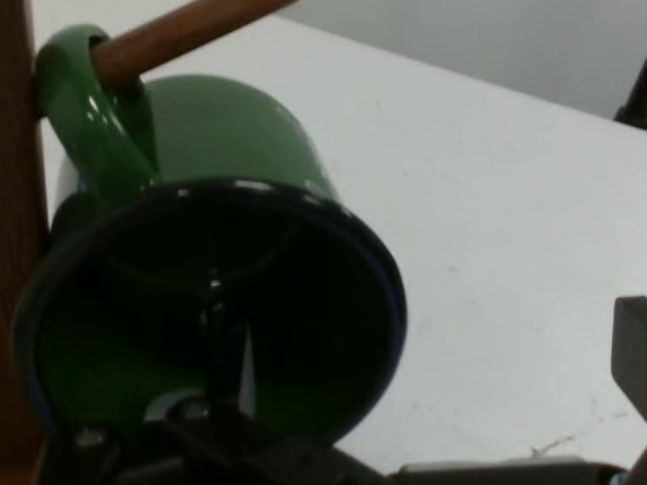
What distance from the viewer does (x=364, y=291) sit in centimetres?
21.2

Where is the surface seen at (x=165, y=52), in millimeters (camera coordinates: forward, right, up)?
(175, -34, 41)

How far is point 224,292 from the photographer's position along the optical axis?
0.264m

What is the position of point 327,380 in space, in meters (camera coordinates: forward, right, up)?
(0.229, 0.001, -0.039)

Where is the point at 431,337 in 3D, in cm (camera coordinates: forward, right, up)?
(34.7, 4.6, -4.0)

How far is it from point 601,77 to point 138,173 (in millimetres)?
839

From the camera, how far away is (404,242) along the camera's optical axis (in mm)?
392

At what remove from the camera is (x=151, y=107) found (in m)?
0.201

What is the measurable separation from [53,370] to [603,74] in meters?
0.839

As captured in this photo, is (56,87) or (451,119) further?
(451,119)

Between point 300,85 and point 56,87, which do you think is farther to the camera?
point 300,85

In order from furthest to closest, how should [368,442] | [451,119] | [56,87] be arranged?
1. [451,119]
2. [368,442]
3. [56,87]

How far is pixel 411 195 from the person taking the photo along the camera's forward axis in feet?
1.385

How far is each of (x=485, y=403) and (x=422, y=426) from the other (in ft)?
0.100

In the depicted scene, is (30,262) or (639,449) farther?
(639,449)

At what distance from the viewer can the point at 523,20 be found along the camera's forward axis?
90.2 centimetres

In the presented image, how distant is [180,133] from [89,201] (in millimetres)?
28

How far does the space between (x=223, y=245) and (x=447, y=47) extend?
29.33 inches

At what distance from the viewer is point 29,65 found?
0.547ft

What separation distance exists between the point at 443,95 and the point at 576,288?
0.554 feet

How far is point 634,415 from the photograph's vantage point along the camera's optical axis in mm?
335

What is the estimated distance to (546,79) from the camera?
93.7 cm

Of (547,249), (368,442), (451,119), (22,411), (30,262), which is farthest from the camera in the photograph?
(451,119)
